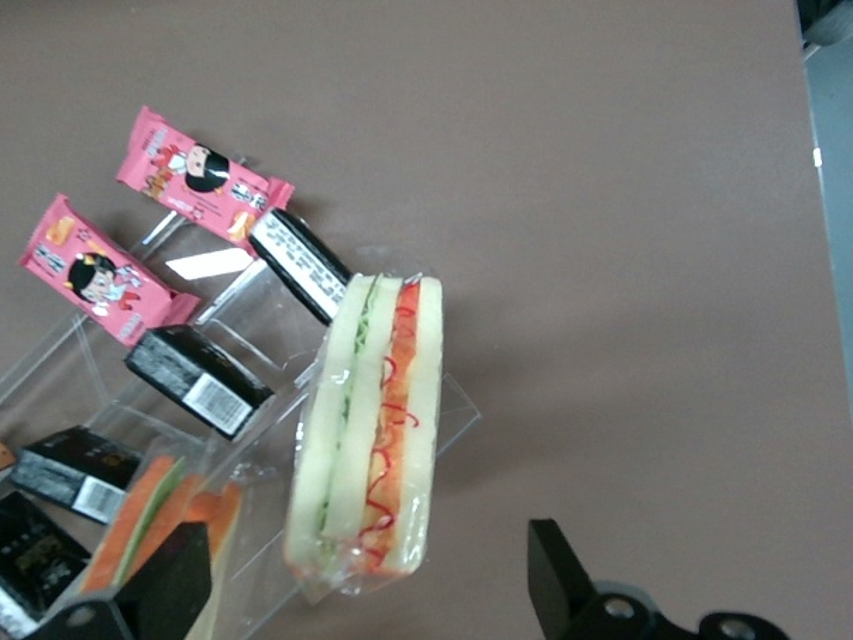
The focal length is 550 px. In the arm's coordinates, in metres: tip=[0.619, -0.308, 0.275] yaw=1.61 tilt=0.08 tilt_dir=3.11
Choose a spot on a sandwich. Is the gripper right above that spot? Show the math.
Sandwich: pixel (367, 423)
Where the gripper would land: (382, 474)
Offset right in the picture ≈ -0.006 m
Offset up in the picture ≈ 0.016 m
Picture right, in the arm's axes = (cos(yaw), sin(yaw)) = (cos(1.61), sin(1.61)) = (-0.039, 0.999)
Picture up, in the arm's axes = (-sin(yaw), cos(yaw)) = (-0.999, -0.039)
Move = offset right × picture right + offset up × picture up = -0.006 × (-0.039, 0.999) + 0.016 × (-0.999, -0.039) = (-0.016, -0.007) m
New position = tip + move = (0.619, -0.308) + (-0.016, -0.007) = (0.603, -0.315) m
Length of the move = √((-0.016)² + (-0.007)²) = 0.017 m
Lined up (within 0.02 m)? 0.017 < 0.02, so yes
